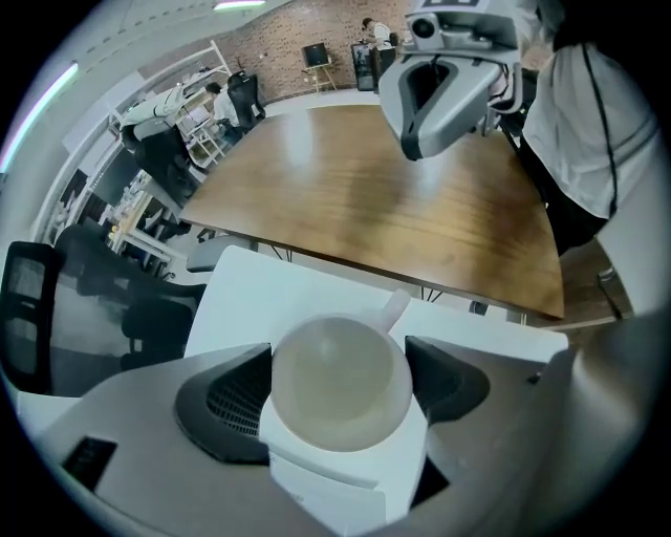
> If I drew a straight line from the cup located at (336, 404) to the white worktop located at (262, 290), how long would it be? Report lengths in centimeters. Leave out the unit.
17.6
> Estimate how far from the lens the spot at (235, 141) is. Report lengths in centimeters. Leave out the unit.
177.9
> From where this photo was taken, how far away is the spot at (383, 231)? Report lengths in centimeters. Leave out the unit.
23.6
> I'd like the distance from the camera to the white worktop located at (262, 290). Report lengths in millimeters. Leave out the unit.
211
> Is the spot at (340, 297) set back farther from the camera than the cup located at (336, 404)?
yep
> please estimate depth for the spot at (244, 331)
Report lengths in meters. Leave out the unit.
0.193
